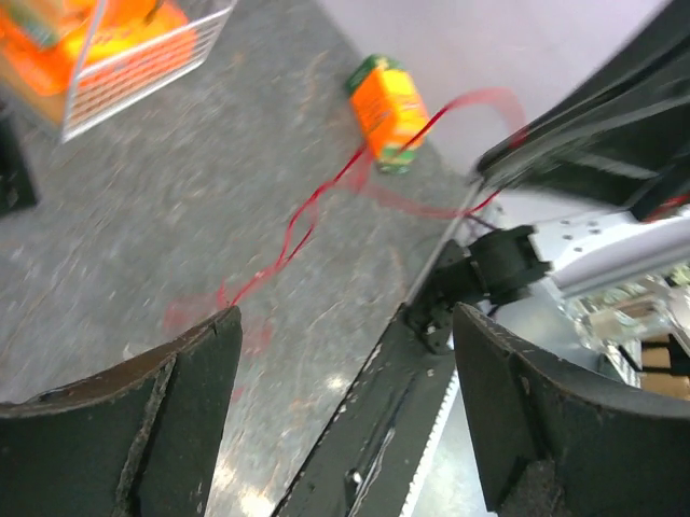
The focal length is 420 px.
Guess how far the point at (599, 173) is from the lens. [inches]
8 in.
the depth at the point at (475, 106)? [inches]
29 in.
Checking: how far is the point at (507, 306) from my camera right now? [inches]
27 in.
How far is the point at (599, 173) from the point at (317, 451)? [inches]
13 in.
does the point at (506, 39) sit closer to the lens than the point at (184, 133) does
No.
